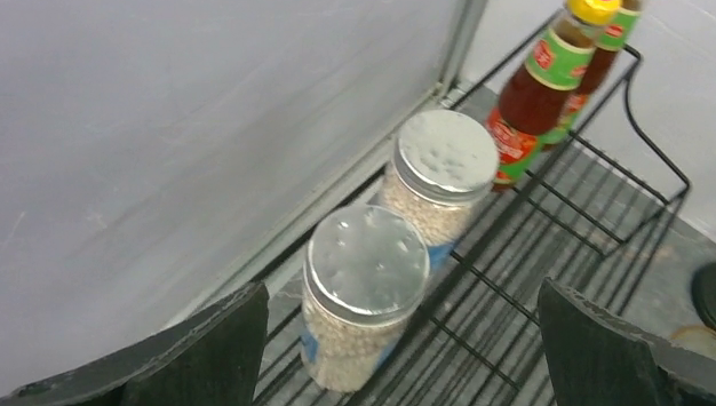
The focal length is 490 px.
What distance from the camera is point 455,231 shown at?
11.64 inches

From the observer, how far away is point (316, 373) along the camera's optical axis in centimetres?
31.4

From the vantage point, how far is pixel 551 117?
36.4cm

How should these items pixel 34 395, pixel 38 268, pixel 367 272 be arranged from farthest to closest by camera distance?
1. pixel 38 268
2. pixel 367 272
3. pixel 34 395

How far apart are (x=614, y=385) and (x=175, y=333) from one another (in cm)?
9.0

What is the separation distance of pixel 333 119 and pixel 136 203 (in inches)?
9.57

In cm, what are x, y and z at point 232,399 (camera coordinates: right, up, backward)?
(-2.9, -4.7, -11.7)

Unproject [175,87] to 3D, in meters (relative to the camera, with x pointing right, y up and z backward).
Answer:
(-0.118, 0.075, -0.339)

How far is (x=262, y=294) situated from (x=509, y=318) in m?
0.445

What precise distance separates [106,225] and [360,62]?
29.4 cm

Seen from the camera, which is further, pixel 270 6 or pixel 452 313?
pixel 452 313

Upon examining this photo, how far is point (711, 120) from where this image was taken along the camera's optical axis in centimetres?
54.6

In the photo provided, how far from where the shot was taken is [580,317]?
0.108 m

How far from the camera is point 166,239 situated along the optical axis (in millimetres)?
440

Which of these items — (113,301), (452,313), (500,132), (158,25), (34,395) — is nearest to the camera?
(34,395)

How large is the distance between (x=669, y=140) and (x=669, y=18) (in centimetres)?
15.4

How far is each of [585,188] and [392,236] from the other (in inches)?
20.04

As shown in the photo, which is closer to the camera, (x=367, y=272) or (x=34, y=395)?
(x=34, y=395)

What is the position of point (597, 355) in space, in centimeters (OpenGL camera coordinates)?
(5.1, -3.2, -9.8)

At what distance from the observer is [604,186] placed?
65.3 centimetres

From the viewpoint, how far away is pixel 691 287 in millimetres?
580

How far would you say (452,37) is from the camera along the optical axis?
27.24 inches

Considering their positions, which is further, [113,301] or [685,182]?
[685,182]
